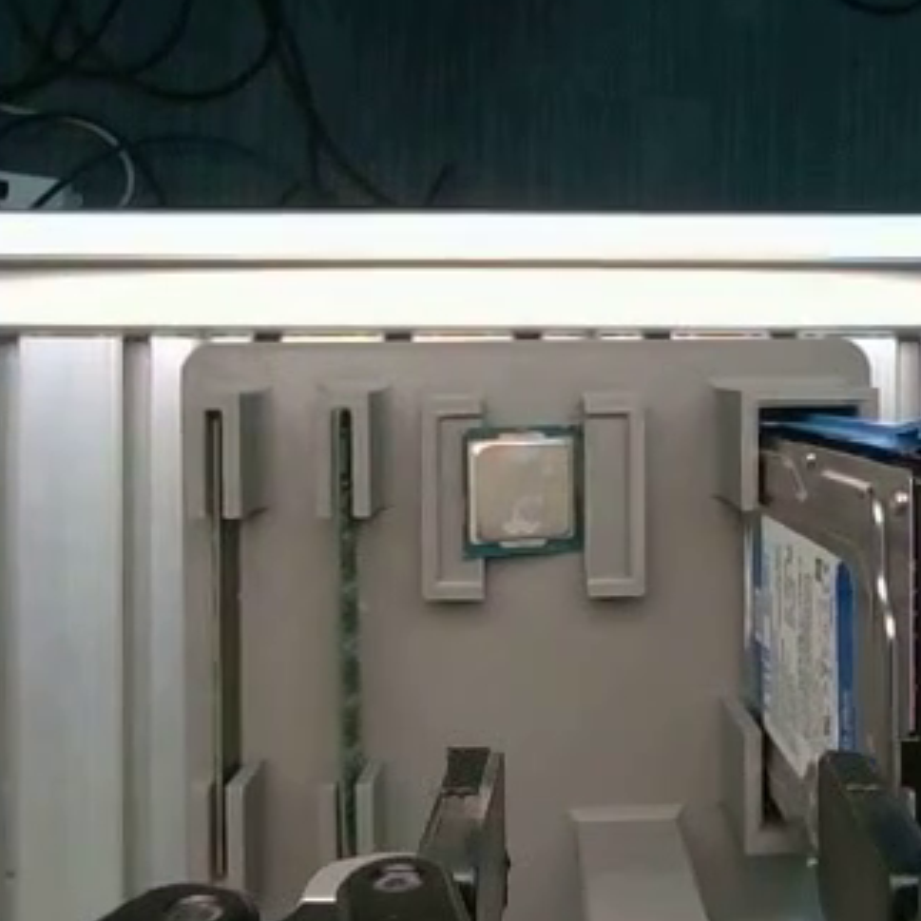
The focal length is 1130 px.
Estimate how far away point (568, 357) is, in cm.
34.2
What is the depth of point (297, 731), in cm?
33.6
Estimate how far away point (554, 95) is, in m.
1.190
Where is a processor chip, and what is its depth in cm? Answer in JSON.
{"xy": [523, 469], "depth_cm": 33.2}
